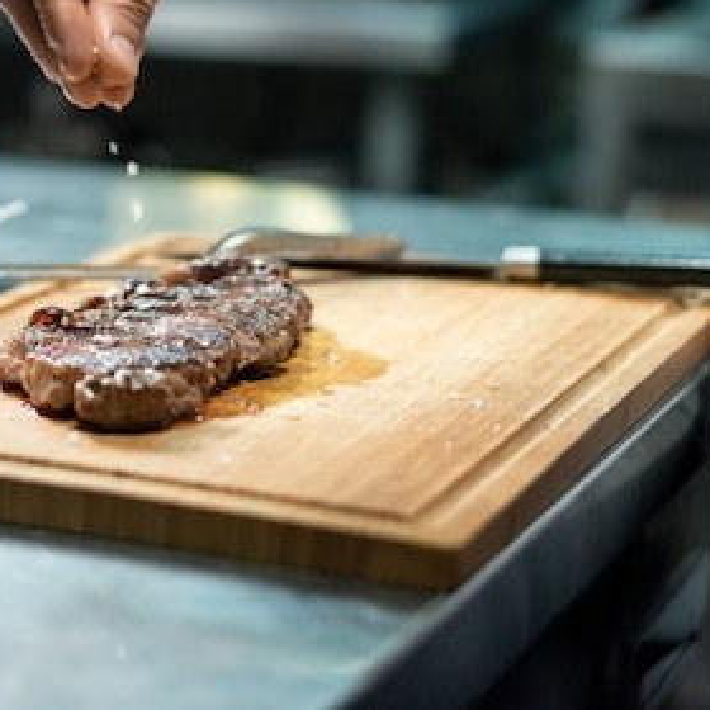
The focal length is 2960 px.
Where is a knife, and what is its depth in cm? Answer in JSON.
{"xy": [467, 267], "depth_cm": 135.9}
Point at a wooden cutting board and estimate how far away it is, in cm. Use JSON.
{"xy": [264, 450], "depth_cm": 109.8}
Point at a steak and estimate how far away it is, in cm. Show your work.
Position in the image: (158, 343)
Opposite edges: (1, 384), (308, 297)
Apparent size = √((308 - 1)² + (384 - 297)²) = 319 px
Actual size ≈ 12.6 cm
Depth = focal length × actual size / apparent size = 2960 × 12.6 / 319 = 116.9 cm
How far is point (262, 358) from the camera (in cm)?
118.9
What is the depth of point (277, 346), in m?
1.196
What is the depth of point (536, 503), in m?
1.083
